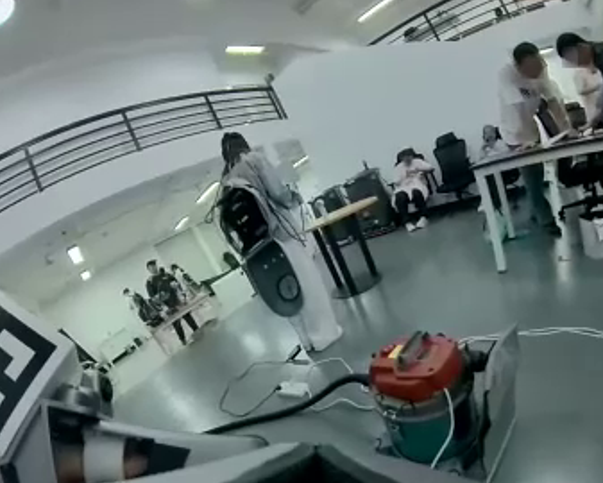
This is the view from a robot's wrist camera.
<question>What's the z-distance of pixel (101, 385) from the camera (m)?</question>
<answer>Around 0.15 metres.</answer>
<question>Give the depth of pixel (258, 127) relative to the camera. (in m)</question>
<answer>Around 5.16 metres.</answer>
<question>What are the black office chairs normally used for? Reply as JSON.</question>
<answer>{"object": "office chair", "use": "sitting on, usually at a desk"}</answer>
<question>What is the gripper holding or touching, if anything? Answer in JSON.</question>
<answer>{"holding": null, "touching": null}</answer>
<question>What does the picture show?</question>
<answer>A tilted view of a large indoor workspace with a grey floor, where people stand and sit around tables and a red-topped machine with a black hose sits in the foreground.</answer>
